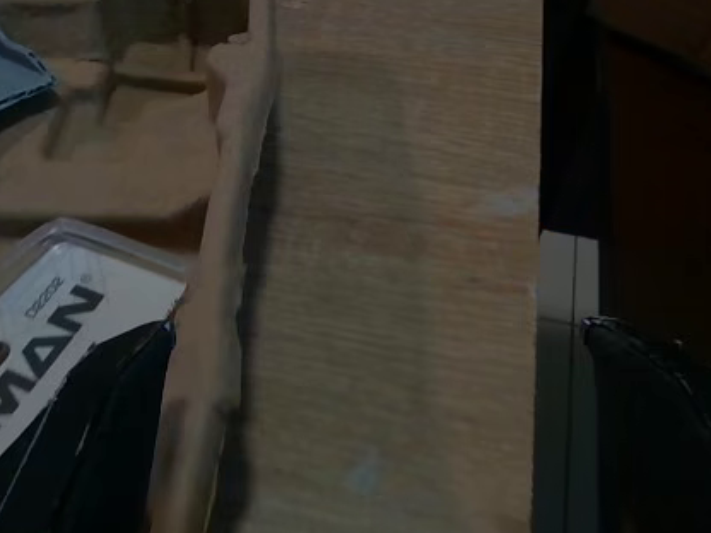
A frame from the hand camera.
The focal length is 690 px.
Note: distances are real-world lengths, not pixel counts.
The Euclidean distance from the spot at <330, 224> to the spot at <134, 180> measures 60 millimetres.
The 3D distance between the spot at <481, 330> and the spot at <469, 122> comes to 95 millimetres.
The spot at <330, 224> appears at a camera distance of 206 millimetres.
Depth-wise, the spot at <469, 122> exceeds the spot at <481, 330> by 65 millimetres.
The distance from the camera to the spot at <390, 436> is 160 millimetres.
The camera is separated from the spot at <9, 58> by 232 millimetres.
